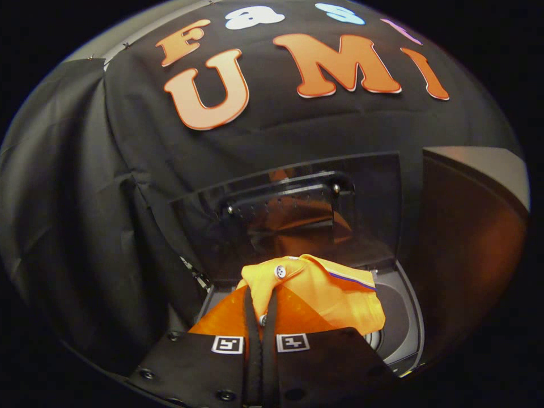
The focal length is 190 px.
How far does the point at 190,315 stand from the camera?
0.727 m

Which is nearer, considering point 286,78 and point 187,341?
point 187,341

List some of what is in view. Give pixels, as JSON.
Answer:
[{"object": "purple-striped collar", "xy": [349, 274]}, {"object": "small dark grey washing machine", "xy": [406, 328]}]

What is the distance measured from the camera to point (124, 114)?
0.507 meters

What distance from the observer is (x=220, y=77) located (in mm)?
452

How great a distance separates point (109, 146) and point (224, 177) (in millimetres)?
540

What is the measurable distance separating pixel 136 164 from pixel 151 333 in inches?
33.67

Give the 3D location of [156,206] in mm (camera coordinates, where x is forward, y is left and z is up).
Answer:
(654, 471, -7)

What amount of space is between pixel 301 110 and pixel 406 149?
1.197 ft

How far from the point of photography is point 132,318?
0.449 metres

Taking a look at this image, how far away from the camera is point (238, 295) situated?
0.117 meters

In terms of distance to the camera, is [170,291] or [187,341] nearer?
[187,341]

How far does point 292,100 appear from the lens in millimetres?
461

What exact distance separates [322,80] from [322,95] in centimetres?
6.1

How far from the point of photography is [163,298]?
635mm

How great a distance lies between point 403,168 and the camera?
497mm

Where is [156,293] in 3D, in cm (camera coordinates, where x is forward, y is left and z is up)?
(61.1, 50.3, -44.9)

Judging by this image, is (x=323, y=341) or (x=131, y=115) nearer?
(x=323, y=341)
